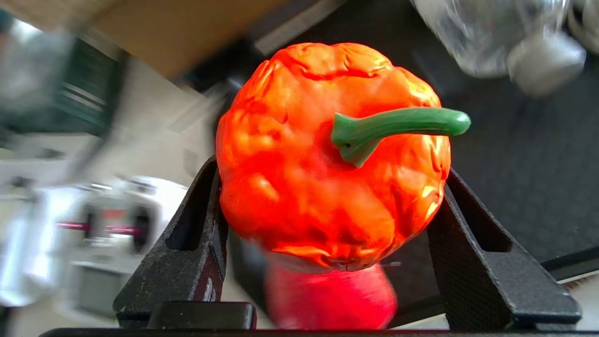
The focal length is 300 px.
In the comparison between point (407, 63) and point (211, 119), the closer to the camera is point (407, 63).
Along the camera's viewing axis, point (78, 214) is 0.32 metres out.
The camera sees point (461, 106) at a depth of 0.24 metres.
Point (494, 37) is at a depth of 0.20 metres.
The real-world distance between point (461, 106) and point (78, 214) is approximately 0.38 metres.
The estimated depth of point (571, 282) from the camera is 0.18 metres.
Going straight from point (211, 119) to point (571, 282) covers 0.36 metres.
